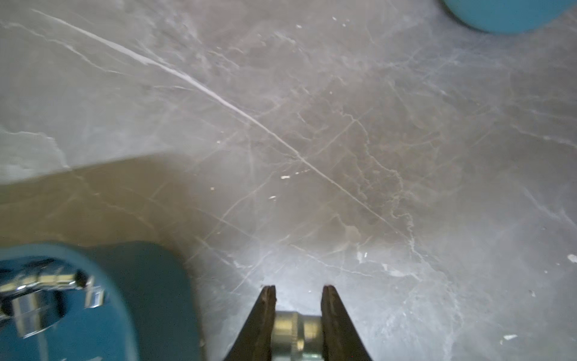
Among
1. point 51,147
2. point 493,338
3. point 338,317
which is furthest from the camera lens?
point 51,147

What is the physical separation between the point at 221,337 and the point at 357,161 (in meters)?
0.161

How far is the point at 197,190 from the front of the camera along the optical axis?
0.162 meters

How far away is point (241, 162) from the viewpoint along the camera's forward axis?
0.529 ft

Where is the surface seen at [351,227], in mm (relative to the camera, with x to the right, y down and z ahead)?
(45, 32, 152)

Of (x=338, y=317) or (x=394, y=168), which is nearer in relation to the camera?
(x=338, y=317)

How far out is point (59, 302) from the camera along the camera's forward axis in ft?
0.517

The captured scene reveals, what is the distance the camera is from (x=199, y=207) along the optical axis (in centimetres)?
16.1

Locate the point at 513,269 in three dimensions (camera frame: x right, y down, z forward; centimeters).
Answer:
(15.8, 5.8, 14.4)

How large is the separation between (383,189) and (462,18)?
0.431 ft

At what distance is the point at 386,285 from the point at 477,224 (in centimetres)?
7.8

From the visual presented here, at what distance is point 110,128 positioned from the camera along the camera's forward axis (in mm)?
171

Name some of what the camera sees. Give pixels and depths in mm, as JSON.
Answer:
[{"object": "box", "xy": [149, 297], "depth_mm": 105}, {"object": "silver socket", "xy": [297, 331], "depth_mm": 73}]

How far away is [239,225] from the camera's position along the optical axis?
15.8 cm

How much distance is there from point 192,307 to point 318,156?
0.456 ft

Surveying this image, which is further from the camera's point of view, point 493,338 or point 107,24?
point 107,24

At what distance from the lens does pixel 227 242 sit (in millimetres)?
157

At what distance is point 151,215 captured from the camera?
0.534 ft
